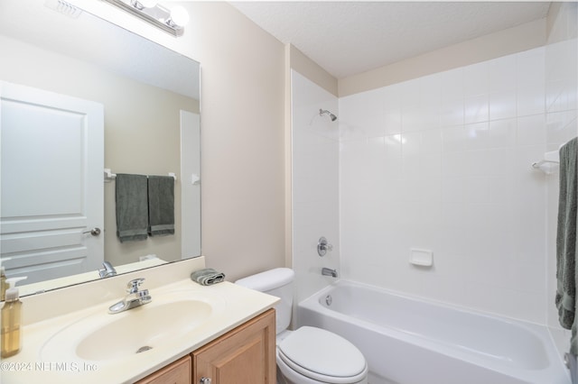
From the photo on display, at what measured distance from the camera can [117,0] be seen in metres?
1.03

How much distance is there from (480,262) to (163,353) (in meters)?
2.09

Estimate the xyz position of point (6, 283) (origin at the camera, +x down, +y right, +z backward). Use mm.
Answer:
(290, -894, -799)

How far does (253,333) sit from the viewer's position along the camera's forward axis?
943 millimetres

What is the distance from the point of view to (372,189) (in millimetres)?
2314

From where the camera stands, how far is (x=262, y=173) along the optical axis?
1731 millimetres

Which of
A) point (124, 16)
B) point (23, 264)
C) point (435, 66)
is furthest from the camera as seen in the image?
point (435, 66)

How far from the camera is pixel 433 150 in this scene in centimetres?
202

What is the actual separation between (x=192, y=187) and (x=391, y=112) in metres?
1.79

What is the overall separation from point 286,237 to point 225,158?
78 centimetres

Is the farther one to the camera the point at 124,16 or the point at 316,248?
the point at 316,248

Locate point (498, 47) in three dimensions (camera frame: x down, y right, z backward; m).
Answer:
(-1.02, 1.48, -1.78)

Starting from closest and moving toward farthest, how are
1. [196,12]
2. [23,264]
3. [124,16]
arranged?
[23,264], [124,16], [196,12]

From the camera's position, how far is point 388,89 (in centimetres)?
223

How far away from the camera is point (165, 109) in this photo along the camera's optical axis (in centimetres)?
123

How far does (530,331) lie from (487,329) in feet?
0.76

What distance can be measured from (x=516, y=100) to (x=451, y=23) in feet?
2.25

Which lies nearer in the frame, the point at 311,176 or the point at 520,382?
the point at 520,382

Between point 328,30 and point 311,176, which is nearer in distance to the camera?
point 328,30

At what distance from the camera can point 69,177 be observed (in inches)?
37.0

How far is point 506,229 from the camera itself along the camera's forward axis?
1.76 metres

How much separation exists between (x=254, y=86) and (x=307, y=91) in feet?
1.87

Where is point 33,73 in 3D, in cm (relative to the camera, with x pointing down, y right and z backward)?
(-41, -88, -87)
